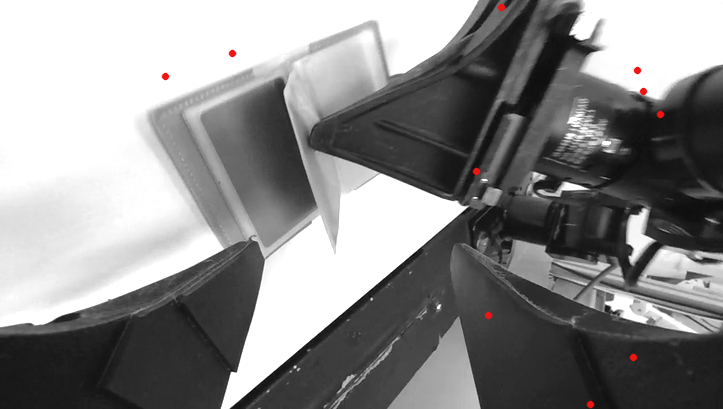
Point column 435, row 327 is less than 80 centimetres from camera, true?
yep
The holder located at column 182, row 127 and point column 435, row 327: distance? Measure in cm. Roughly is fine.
34 centimetres
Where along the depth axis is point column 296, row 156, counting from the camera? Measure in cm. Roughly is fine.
23 centimetres
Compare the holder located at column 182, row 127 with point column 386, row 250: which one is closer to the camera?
the holder located at column 182, row 127
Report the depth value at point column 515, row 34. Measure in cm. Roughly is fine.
16 centimetres
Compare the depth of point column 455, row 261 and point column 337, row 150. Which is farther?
point column 337, row 150
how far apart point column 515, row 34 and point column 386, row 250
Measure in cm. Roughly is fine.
21 centimetres
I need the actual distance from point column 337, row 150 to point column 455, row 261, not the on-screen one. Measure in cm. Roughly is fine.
9 centimetres
